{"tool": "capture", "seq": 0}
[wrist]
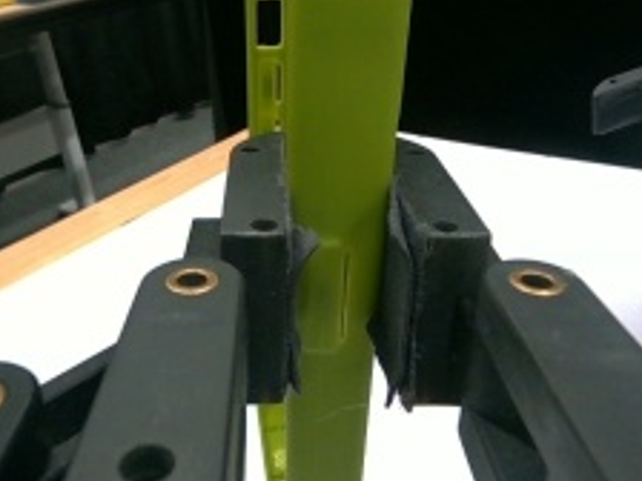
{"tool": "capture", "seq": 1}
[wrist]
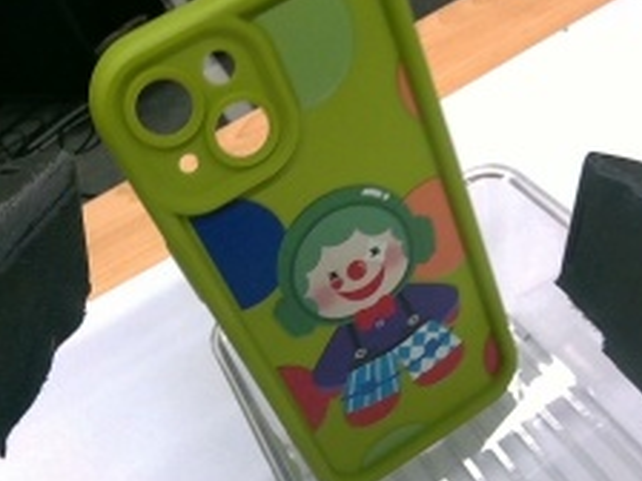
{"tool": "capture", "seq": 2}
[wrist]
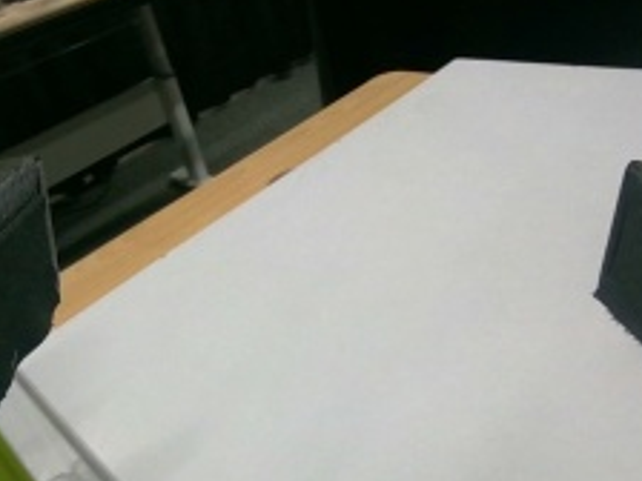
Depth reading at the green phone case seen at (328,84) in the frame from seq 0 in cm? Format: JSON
{"value_cm": 7.2}
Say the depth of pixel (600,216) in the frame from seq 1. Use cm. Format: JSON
{"value_cm": 9.6}
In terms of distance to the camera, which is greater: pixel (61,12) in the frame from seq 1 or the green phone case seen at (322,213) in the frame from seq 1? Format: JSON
{"value": "pixel (61,12) in the frame from seq 1"}
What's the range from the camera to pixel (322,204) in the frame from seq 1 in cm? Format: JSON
{"value_cm": 15.6}
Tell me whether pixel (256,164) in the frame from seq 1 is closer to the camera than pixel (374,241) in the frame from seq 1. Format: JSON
{"value": true}
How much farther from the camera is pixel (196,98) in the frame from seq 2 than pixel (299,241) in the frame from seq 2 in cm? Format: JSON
{"value_cm": 194.9}
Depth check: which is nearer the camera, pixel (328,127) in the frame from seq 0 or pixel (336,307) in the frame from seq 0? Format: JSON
{"value": "pixel (328,127) in the frame from seq 0"}
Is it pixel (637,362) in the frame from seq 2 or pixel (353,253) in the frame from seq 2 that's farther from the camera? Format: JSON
{"value": "pixel (353,253) in the frame from seq 2"}
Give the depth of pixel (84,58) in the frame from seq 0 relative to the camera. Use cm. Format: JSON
{"value_cm": 219.7}
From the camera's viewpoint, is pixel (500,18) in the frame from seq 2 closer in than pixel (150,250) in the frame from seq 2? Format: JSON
{"value": false}
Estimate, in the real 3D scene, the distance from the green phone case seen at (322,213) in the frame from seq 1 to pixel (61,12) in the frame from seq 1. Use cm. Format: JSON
{"value_cm": 139.9}
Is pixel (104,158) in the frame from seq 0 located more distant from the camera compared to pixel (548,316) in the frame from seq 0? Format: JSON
{"value": true}
